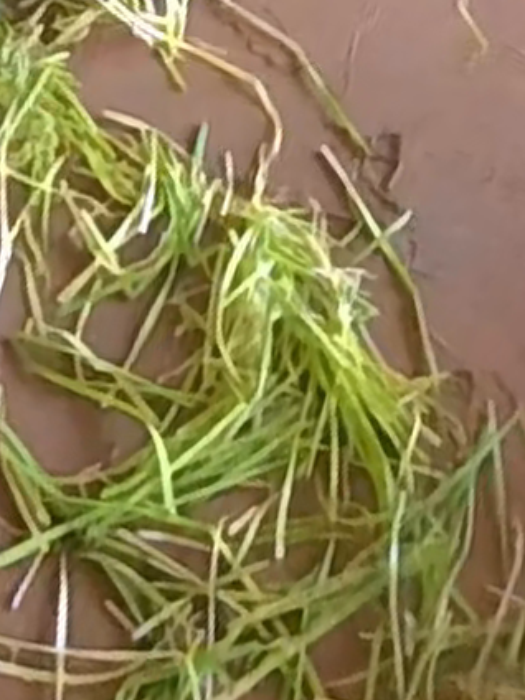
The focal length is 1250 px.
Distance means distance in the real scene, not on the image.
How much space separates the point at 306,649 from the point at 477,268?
355 mm

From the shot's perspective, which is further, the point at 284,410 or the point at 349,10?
the point at 349,10

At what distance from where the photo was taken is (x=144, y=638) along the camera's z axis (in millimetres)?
922

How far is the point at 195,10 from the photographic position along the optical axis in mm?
1228

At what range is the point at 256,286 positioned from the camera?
103.7cm

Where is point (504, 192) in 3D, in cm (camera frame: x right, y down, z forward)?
(21.8, -14.1, 110.6)

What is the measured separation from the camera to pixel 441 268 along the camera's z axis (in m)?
1.071

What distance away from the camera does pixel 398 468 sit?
968mm

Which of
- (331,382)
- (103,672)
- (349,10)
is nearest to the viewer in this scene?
(103,672)

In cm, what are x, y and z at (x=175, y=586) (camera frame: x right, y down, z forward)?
(-6.2, 16.8, 93.8)

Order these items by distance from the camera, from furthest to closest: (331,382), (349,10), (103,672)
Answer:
1. (349,10)
2. (331,382)
3. (103,672)

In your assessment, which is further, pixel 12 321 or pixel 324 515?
pixel 12 321

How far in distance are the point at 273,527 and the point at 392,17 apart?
55.2 centimetres

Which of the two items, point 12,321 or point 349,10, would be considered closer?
point 12,321

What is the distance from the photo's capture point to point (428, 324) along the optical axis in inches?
41.02

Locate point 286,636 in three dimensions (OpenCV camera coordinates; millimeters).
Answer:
(18, 199, 914)

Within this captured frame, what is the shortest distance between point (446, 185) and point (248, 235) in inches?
7.48

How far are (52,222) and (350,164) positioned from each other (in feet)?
0.898

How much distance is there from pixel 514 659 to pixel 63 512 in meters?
0.345

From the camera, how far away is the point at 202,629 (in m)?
0.921

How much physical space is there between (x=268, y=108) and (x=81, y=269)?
9.48 inches

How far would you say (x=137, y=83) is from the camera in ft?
3.914

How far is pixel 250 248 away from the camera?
1.064 metres
